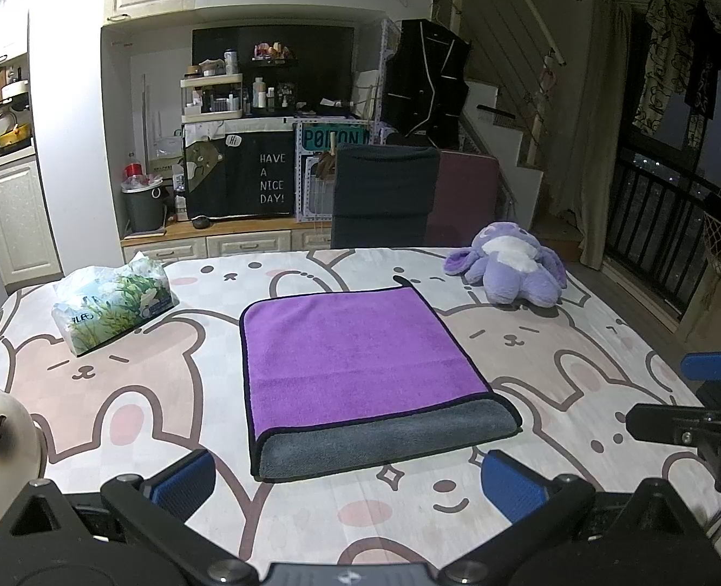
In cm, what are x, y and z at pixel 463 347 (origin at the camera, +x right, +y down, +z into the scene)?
(14.8, 7.6, 56.2)

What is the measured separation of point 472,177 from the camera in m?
2.13

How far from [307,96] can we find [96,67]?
4.150 ft

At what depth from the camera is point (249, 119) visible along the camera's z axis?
6.542ft

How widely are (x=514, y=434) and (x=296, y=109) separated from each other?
2251 millimetres

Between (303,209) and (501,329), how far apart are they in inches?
71.98

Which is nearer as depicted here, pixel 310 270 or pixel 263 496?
pixel 263 496

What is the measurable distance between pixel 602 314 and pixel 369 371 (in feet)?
1.69

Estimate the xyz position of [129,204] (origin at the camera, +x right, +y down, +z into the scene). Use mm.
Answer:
(-1300, -553, 2013)

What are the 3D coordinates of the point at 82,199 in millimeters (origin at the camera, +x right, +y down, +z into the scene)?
(-1522, -586, 1824)

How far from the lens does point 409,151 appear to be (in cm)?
138.0

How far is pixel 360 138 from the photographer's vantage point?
2.15 m

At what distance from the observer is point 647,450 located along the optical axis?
0.41 m

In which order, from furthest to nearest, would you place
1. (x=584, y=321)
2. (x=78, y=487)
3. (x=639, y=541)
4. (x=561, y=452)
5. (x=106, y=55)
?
(x=106, y=55), (x=584, y=321), (x=561, y=452), (x=78, y=487), (x=639, y=541)

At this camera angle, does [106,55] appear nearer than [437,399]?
No

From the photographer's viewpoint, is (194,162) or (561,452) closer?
(561,452)

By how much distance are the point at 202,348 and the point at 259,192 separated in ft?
6.11

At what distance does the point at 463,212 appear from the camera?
2207 millimetres

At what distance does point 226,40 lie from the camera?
6.494 ft

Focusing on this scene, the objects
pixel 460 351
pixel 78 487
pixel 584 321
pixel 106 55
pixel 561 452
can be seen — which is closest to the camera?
pixel 78 487

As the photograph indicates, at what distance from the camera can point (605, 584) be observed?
42 mm

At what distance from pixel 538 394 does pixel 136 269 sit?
598mm

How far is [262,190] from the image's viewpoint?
7.273 ft
